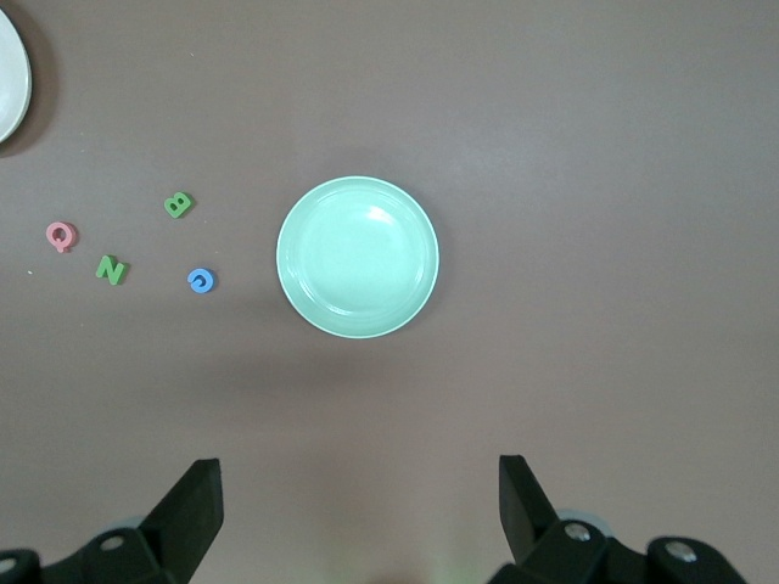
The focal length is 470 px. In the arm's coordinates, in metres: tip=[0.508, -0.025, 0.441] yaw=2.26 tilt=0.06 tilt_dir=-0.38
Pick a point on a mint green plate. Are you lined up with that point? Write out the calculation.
Mint green plate: at (358, 243)
Spot straight below the gripper: (397, 291)
Offset right in the picture: about -0.049 m
Offset up in the picture: about 0.060 m
Picture right, in the arm's axes = (cos(yaw), sin(yaw)) = (cos(2.26), sin(2.26)) = (-0.636, 0.772)
Picture up, in the arm's axes = (-sin(yaw), cos(yaw)) = (-0.772, -0.636)
Move = offset right * picture right + offset up * picture up = -0.049 * (-0.636, 0.772) + 0.060 * (-0.772, -0.636) = (-0.015, -0.076) m
Goal = tip + move = (0.508, -0.025) + (-0.015, -0.076) = (0.493, -0.101) m
Length of the move = sqrt((-0.015)^2 + (-0.076)^2) = 0.077 m
Lined up (within 0.02 m)? 0.077 >= 0.02, so no
